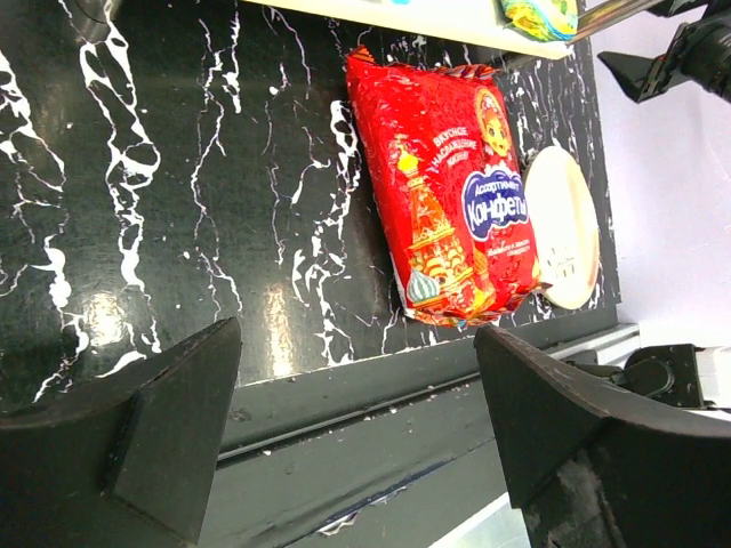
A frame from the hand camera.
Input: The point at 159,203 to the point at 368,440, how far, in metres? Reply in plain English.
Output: Approximately 0.22 meters.
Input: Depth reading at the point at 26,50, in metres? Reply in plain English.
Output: 0.21 meters from the camera.
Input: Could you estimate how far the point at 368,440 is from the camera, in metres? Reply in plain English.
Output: It's 0.33 meters away.
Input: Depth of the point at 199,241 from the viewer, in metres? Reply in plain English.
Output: About 0.26 meters.
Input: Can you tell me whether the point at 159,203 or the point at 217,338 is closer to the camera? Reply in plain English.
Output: Closer: the point at 217,338
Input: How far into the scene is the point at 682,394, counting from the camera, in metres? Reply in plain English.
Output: 0.42 meters or so.
